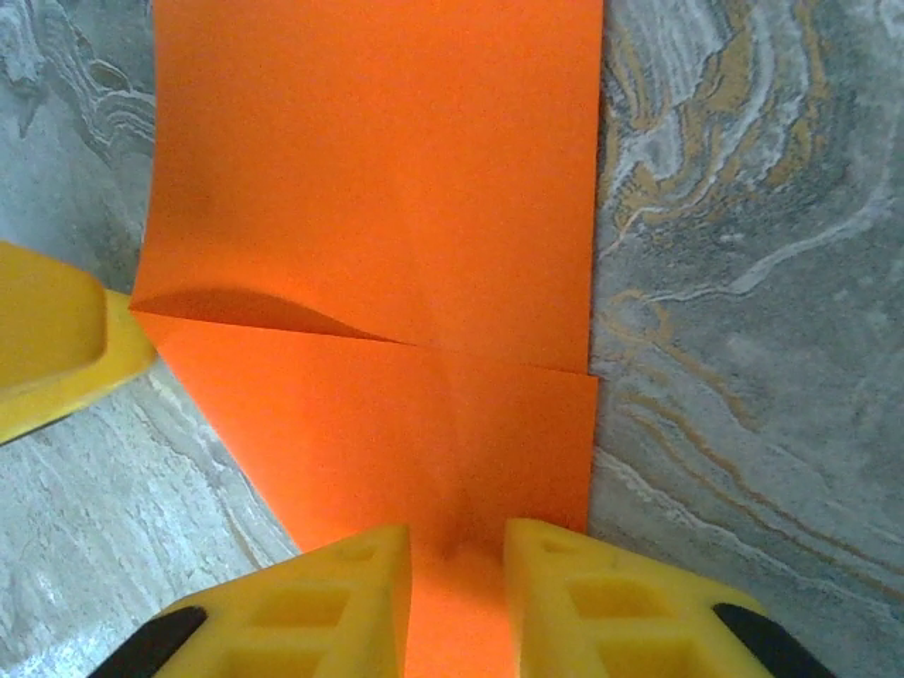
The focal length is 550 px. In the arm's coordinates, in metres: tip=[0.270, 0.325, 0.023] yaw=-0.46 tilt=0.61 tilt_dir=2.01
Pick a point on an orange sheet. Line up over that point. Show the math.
Orange sheet: pixel (362, 290)
Going straight down, the gripper lands at: (469, 540)
Gap right in the image ~ -0.021 m
Gap up in the image ~ 0.044 m
Image right, in the arm's axes = (cos(yaw), sin(yaw)) = (cos(-0.46), sin(-0.46)) = (0.896, -0.444)
Image up, in the arm's axes = (-sin(yaw), cos(yaw)) = (0.444, 0.896)
Move = gap right * image right + gap up * image up = -0.021 * (0.896, -0.444) + 0.044 * (0.444, 0.896) = (0.001, 0.049) m
Goal = tip + move = (0.270, 0.325) + (0.001, 0.049) = (0.271, 0.374) m
Length of the move = sqrt(0.001**2 + 0.049**2) = 0.049 m
Lined up before the move (within 0.02 m)? 0.049 >= 0.02, so no
